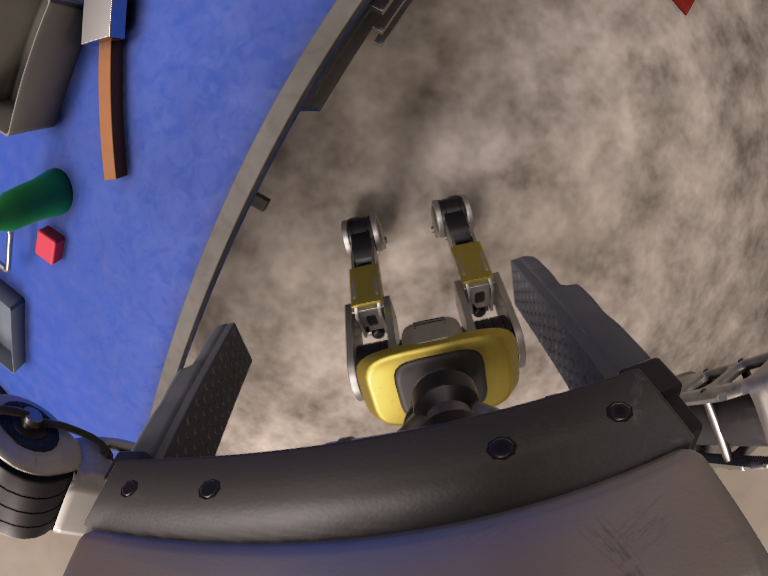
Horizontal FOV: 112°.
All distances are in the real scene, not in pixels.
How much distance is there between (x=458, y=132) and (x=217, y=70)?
40.54 inches

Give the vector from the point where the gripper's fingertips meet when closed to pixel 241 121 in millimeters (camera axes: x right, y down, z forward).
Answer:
(-200, -248, 351)

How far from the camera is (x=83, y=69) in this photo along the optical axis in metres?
0.443

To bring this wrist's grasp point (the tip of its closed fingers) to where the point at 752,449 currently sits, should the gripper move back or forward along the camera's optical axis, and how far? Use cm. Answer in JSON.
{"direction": "forward", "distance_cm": 3.6}

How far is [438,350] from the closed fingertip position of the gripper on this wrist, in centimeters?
52.0

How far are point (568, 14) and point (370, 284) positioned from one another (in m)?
1.274

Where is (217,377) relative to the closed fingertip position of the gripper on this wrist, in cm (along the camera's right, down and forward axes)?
(-5.4, 2.1, -2.5)

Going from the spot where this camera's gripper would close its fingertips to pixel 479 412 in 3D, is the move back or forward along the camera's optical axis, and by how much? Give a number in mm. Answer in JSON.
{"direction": "forward", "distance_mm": 326}

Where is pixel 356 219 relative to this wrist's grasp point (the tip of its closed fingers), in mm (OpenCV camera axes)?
(-66, -185, 840)

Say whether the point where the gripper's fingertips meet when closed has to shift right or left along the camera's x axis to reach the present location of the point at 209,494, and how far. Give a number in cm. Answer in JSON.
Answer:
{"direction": "left", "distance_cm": 2.6}

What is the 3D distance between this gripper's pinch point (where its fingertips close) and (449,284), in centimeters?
146.2

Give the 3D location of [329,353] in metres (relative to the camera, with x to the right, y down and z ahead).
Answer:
(-0.243, 0.292, 1.728)

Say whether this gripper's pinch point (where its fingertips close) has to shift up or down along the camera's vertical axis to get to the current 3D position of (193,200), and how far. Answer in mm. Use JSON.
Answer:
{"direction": "up", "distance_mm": 145}

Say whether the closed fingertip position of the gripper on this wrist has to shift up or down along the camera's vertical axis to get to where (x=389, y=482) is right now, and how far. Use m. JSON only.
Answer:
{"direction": "down", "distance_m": 0.019}

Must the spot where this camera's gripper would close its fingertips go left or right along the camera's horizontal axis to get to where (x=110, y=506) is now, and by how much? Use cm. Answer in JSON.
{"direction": "left", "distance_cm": 5.0}

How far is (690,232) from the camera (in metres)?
1.482

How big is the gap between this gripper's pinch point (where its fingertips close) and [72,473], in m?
0.239

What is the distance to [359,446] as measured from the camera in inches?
2.48

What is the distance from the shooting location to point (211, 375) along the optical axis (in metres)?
0.124

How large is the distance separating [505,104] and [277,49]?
1.065 meters
